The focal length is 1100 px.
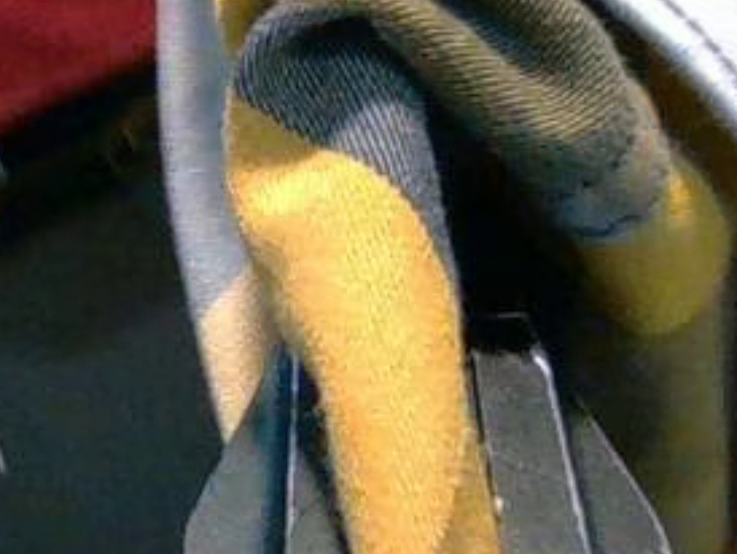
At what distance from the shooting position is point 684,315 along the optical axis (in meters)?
0.096

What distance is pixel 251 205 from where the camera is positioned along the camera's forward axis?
0.248ft

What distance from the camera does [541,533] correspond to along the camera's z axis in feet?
0.231

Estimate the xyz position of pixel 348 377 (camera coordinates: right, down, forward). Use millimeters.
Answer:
(-1, 6, 70)

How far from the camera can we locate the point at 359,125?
7.3 centimetres

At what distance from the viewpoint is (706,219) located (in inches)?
3.65

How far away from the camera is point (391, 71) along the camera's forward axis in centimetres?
7.5

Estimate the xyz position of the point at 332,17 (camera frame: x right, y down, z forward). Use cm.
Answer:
(-0.3, -1.8, 7.4)

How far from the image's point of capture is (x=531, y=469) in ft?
0.243

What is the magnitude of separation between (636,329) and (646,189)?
0.015 meters

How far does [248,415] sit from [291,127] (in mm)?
21

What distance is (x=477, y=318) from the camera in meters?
0.083

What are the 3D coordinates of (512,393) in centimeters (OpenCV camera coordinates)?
(1.0, 0.8, 7.8)

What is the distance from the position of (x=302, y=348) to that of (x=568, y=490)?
0.77 inches

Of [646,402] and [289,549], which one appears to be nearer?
[289,549]

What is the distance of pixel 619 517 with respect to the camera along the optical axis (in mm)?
74
